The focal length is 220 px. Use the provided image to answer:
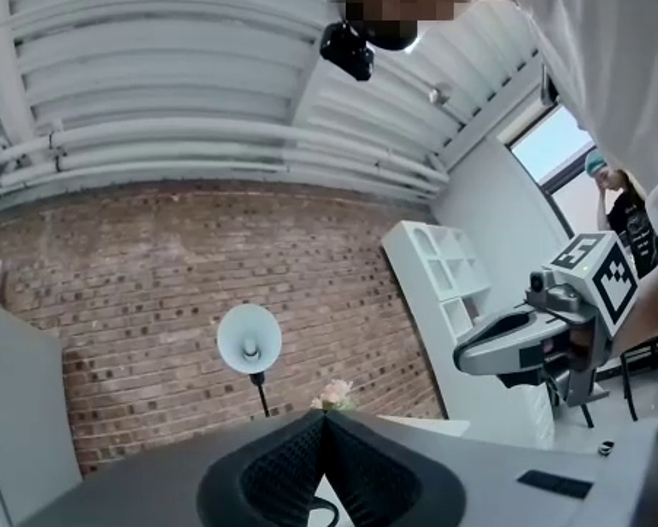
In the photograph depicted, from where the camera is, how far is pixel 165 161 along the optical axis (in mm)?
1144

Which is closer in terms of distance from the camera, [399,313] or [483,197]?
[399,313]

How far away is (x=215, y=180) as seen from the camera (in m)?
1.477

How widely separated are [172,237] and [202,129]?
651 millimetres

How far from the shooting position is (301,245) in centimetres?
150.8

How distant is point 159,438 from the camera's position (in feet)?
2.003

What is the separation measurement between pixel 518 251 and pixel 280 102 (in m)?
2.518

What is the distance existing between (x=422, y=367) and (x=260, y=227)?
1524 mm

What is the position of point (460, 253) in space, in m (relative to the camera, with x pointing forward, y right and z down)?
(1.940, 1.229, -0.126)

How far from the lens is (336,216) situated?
1.838 m

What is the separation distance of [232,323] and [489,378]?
145.5 cm

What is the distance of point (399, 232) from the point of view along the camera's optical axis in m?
1.670

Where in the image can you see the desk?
(435, 427)

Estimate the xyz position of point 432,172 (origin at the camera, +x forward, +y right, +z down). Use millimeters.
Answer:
(2248, 1100, -994)

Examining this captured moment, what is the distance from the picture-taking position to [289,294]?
127.7 centimetres

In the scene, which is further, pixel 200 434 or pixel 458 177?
pixel 458 177

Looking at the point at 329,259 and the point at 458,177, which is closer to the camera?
the point at 329,259

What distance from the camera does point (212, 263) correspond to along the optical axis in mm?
1154
